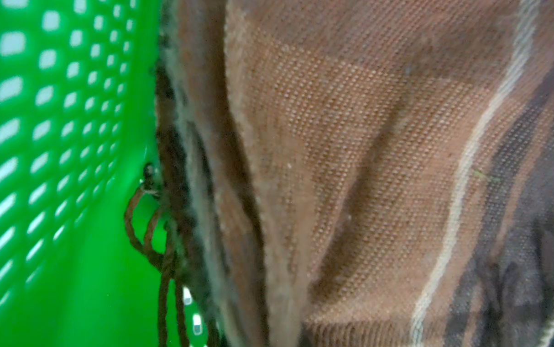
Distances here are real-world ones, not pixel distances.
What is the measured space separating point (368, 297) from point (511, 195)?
0.07 meters

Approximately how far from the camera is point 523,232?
0.13 m

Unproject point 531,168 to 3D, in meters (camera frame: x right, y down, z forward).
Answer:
(0.095, -0.003, 0.117)

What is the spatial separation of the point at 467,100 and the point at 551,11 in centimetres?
3.7

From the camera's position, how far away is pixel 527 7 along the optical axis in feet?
0.29

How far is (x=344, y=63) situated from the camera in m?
0.09

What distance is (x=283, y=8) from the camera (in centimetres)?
8.1

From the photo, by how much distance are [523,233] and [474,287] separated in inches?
1.10

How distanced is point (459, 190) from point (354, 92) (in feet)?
0.17

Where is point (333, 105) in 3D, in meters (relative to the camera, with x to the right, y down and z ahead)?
(0.017, -0.020, 0.092)

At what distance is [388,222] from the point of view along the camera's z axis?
0.11 meters

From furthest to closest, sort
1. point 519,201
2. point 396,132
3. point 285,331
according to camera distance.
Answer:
point 519,201
point 396,132
point 285,331

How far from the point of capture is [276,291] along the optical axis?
7.8 centimetres

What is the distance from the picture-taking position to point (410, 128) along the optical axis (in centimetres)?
9.5

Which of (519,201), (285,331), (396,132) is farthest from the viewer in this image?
(519,201)

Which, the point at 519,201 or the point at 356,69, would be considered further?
the point at 519,201

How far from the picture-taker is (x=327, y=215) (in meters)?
0.10

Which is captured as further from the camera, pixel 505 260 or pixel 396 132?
pixel 505 260

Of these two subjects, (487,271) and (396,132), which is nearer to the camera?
(396,132)

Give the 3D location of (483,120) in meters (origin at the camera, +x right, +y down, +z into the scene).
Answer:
(0.068, -0.017, 0.101)

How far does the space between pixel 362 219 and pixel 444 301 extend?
2.01 inches

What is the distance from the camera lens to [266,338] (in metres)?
0.07

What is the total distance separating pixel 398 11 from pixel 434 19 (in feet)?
0.04
